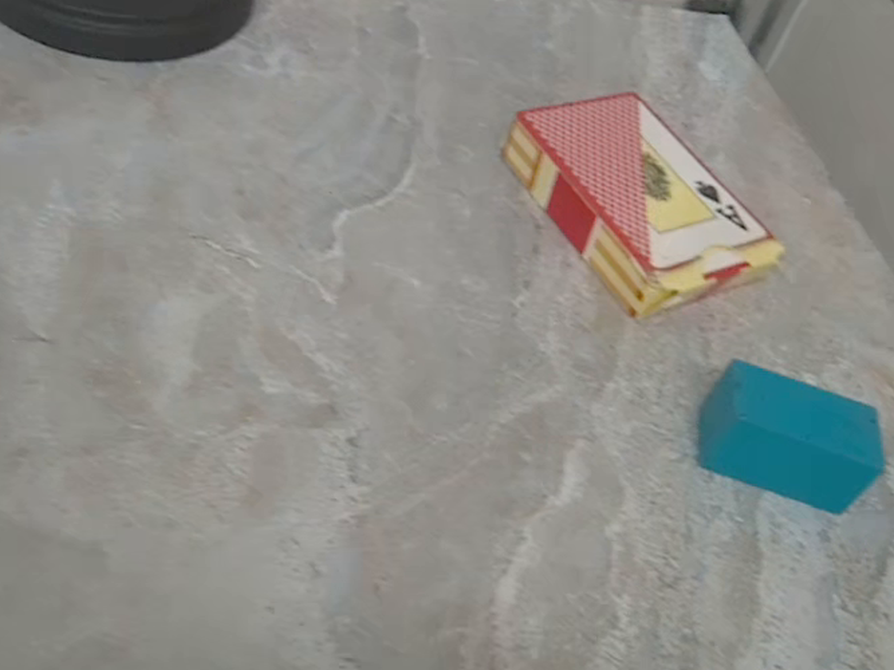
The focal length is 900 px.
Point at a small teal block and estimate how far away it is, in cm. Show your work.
Pixel: (788, 438)
Opposite edges: (702, 407), (882, 469)
Size in pixels = √((882 - 702)² + (469 - 407)²) = 190 px
Actual size ≈ 5.8 cm
Distance = focal length × actual size / size in pixels = 900 × 5.8 / 190 = 27.5 cm
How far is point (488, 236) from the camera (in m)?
0.349
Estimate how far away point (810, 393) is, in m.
0.300
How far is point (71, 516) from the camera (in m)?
0.236
